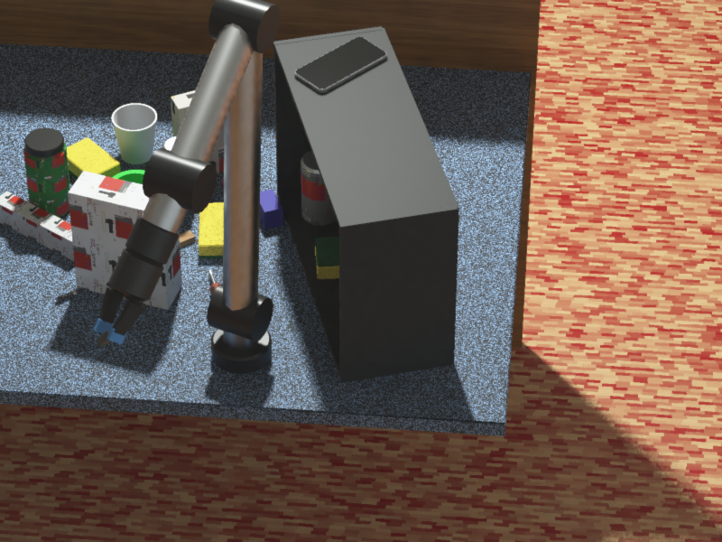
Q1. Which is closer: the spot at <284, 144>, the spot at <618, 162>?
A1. the spot at <284, 144>

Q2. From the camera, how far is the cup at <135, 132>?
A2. 4.65 m

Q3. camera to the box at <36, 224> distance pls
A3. 4.52 m

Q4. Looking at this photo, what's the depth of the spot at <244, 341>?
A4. 4.28 m

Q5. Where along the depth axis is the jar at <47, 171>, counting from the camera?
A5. 4.52 m

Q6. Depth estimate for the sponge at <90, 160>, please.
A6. 4.67 m

